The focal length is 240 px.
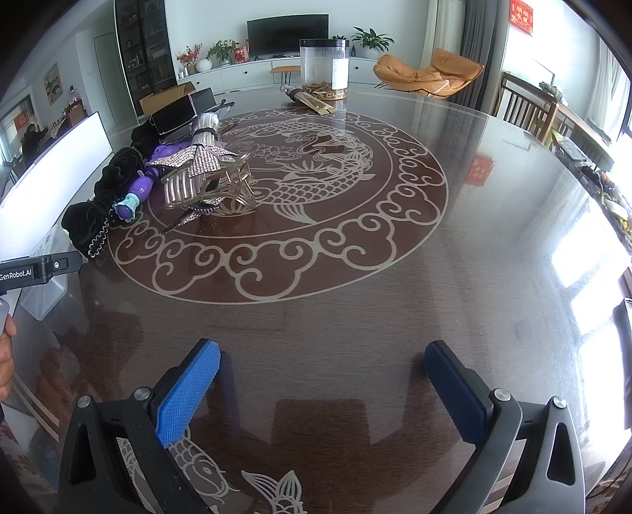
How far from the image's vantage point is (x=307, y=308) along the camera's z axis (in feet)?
0.419

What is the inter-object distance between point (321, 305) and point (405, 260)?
0.200ft

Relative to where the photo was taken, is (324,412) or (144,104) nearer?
(324,412)

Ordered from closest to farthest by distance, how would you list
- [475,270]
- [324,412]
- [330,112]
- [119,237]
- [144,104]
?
[324,412] → [475,270] → [119,237] → [330,112] → [144,104]

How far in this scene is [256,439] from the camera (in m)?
0.089

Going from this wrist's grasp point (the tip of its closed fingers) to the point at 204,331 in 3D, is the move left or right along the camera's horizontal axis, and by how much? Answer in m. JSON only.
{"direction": "left", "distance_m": 0.063}

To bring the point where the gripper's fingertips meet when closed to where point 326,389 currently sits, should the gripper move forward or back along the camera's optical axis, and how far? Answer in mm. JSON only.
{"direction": "back", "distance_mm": 26}

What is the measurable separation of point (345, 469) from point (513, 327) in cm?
12.9

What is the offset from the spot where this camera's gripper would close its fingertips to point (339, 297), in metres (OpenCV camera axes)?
(0.010, -0.023, 0.002)

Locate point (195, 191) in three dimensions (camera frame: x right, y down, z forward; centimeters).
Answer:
(-9.3, -6.1, 16.0)

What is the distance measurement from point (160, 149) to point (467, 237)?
319mm

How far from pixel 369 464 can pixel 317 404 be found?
1.52 inches

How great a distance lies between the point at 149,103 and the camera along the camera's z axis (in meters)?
1.721

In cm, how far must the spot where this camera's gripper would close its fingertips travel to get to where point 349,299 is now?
2.6

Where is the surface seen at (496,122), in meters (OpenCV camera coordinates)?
(0.421, -0.354, 0.380)

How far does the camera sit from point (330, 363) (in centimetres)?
11.1

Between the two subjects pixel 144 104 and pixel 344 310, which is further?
pixel 144 104

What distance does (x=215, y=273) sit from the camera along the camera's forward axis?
0.141 metres

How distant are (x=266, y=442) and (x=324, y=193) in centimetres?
16.9

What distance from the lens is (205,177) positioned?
0.164 metres

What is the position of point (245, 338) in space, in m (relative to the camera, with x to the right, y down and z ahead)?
(-0.038, 0.034, 0.118)

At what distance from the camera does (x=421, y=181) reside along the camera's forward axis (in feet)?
0.650

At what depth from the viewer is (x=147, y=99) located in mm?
1670

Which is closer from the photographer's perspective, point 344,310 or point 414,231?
point 344,310

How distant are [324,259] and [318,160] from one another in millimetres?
118

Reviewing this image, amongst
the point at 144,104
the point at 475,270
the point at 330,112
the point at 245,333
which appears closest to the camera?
the point at 245,333

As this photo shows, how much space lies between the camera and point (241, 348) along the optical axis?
0.114 m
